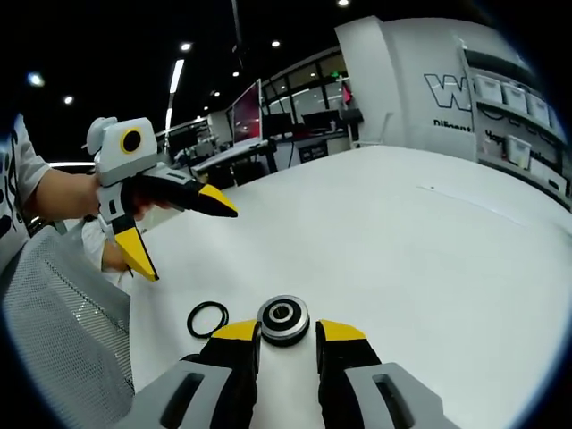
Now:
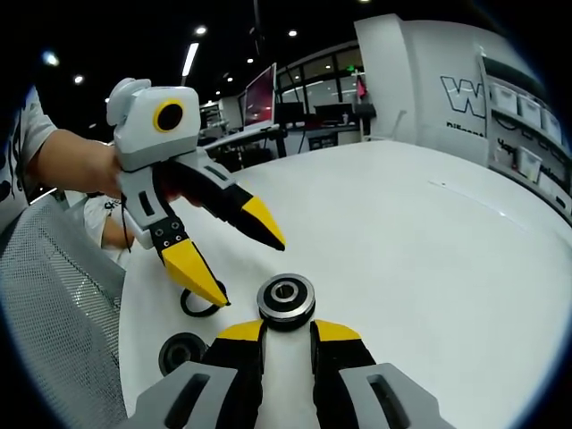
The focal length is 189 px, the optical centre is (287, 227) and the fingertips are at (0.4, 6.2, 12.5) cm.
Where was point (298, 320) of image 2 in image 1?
[294, 337]
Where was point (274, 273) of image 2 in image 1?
[271, 295]
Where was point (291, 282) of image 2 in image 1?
[287, 304]
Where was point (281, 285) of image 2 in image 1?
[278, 307]
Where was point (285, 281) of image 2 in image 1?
[281, 303]
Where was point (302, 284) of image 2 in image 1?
[296, 304]
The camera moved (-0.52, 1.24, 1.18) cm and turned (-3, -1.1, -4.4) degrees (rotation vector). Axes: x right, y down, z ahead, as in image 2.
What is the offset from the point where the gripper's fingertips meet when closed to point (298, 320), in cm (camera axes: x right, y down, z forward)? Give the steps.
Match in image 1: (294, 337)
Lens distortion: too large to triangulate
Depth by eye ≈ 11.7 cm
Right of the camera ≈ 0.7 cm
Down from the camera ≈ 6.3 cm
From the fingertips = (right, down, depth) − fingertips = (0.7, 6.3, 11.7) − (0.4, 6.2, 12.5) = (0.3, 0.1, -0.8) cm
If I closed now, would that point be between the fingertips? yes
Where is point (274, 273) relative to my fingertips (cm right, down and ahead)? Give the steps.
Match in image 1: (271, 295)
Lens distortion: small
Corrected for the turn = (271, 295) rotated by (3, 1.1, 4.4) degrees = (270, 283)
Shift in y = 283 − 273 = 10 px
Pixels from centre = 283 − 227 = 56 px
Depth = (focal length × move down − pixels from centre × move ahead) ÷ shift = (189 × 1.24 − 56 × 1.18) ÷ 10 = (234.36 − 66.08) ÷ 10 = 168.28 ÷ 10 = 16.8 cm
Right of the camera = (x − centre x) × depth ÷ focal length = (274 − 287) × 16.8 ÷ 189 = -1.2 cm
Down from the camera = (y − centre y) × depth ÷ focal length = (273 − 227) × 16.8 ÷ 189 = 4.1 cm
From the fingertips = (right, down, depth) − fingertips = (-1.2, 4.1, 16.8) − (0.4, 6.2, 12.5) = (-1.6, -2.1, 4.3) cm
If I closed now, would that point be between the fingertips? no
